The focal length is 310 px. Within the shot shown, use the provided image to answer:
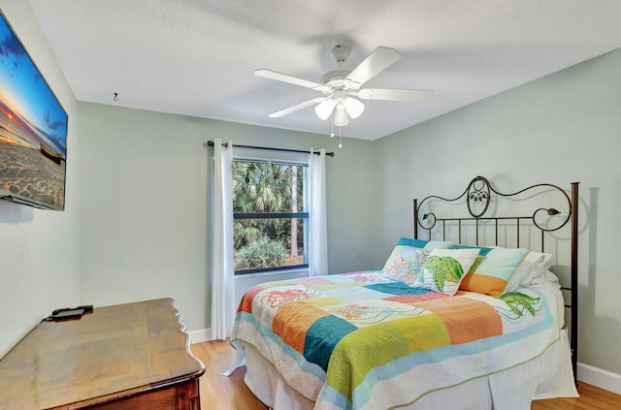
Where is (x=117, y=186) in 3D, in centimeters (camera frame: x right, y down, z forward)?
(-184, -18, 301)

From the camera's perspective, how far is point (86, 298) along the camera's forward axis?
2859 mm

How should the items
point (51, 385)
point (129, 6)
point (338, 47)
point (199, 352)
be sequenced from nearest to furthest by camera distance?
point (51, 385)
point (129, 6)
point (338, 47)
point (199, 352)

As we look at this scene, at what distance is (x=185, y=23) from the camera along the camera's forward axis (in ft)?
5.84

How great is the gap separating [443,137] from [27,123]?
3.38 metres

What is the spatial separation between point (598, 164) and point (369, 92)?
1741 millimetres

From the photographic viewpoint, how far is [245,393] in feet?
7.57

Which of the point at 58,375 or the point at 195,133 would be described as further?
the point at 195,133

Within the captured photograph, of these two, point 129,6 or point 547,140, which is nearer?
point 129,6

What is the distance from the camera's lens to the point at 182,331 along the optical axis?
1.49 metres

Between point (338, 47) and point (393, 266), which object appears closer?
point (338, 47)

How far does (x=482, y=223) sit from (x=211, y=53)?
2757 millimetres

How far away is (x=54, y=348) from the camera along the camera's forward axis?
1.32m

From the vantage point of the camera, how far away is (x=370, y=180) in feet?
14.5

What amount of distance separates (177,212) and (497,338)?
115 inches

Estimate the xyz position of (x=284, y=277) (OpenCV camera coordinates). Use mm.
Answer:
(-311, 879, 3801)

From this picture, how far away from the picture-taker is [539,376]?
2.03 m

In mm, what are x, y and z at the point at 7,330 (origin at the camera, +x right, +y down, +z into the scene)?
(-1243, 513, 1290)

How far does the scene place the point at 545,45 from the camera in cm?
205

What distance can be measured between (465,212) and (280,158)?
2.11 m

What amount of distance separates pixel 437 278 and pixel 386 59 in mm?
1643

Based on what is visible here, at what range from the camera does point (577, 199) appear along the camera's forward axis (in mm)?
2279

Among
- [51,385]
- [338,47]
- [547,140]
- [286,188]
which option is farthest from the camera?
[286,188]
